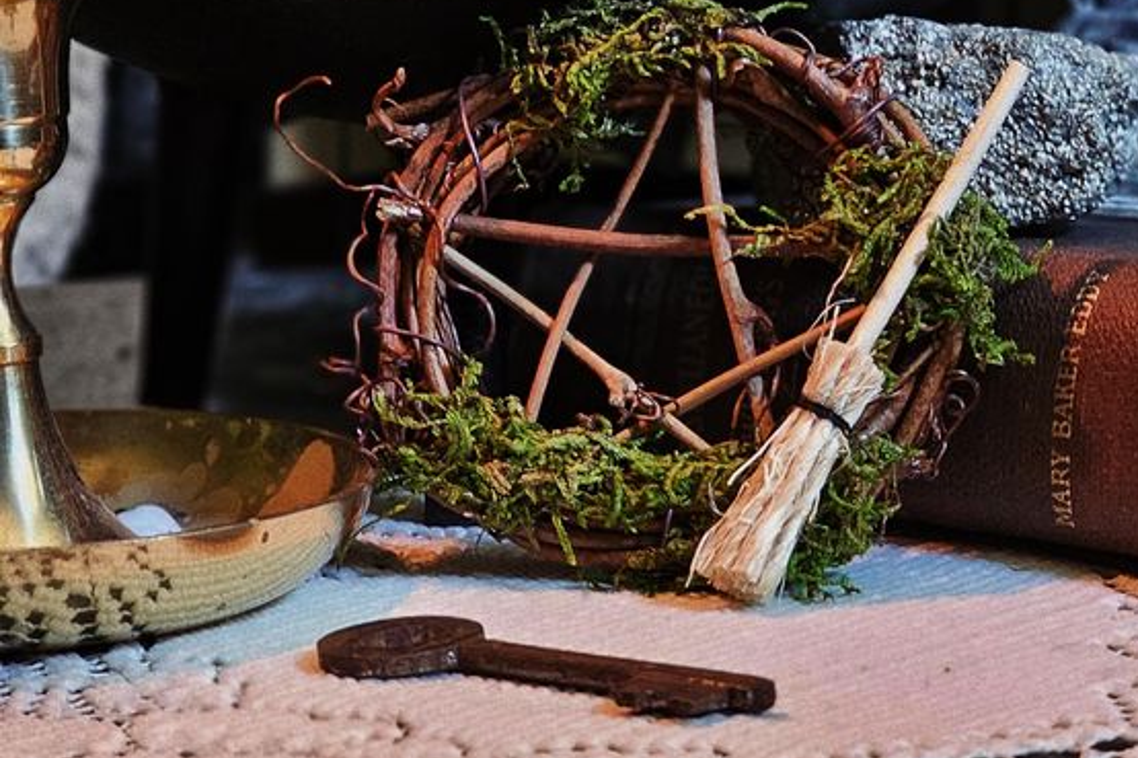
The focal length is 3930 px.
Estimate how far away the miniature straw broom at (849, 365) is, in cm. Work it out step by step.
Opposite edges: (1012, 62), (736, 601)
Actual size ≈ 8.4 cm
Size in the image = √((1012 - 736)² + (601 - 62)²) = 606 px
Distance from the camera = focal length · actual size / size in the image = 3930 · 8.4 / 606 = 54.5 cm
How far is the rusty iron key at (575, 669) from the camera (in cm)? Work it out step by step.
Opposite edges: (322, 637), (775, 692)
Actual size ≈ 6.1 cm
Size in the image = √((775 - 322)² + (692 - 637)²) = 456 px
Distance from the camera = focal length · actual size / size in the image = 3930 · 6.1 / 456 = 52.6 cm
